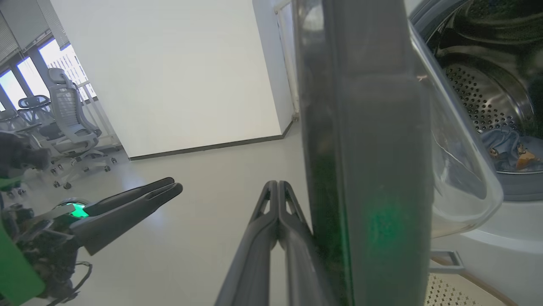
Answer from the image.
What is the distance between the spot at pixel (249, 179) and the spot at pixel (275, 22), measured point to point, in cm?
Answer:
124.4 cm.
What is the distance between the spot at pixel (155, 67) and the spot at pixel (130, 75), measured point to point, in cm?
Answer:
26.8 cm.
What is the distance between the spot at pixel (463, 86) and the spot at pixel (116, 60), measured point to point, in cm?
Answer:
222.1 cm.
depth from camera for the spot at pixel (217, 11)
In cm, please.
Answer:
137.7 cm.
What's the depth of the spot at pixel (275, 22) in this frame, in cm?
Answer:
161.2 cm.
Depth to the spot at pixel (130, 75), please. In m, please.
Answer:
1.740 m.
